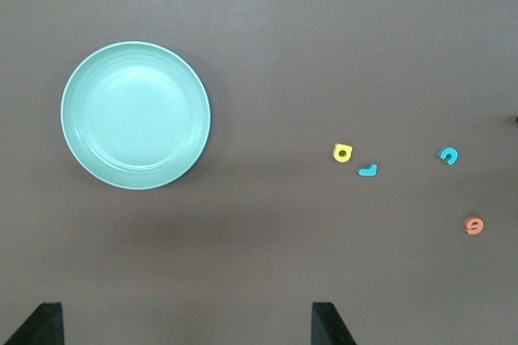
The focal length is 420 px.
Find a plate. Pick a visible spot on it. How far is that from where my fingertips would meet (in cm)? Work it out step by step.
Where the fingertips would meet: at (188, 311), depth: about 16.4 cm
Plate: at (136, 103), depth: about 57.3 cm
Ahead = object depth - fingertip depth = 57.3 - 16.4 = 40.9 cm
Right of the fingertips: about -9.7 cm
Down from the fingertips: about -12.9 cm
Straight-line distance = sqrt(ahead^2 + right^2 + down^2) = sqrt(40.9^2 + (-9.7)^2 + (-12.9)^2) = 44.0 cm
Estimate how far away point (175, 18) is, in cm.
55.9
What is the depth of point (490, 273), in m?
0.651
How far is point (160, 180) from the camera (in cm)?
57.8
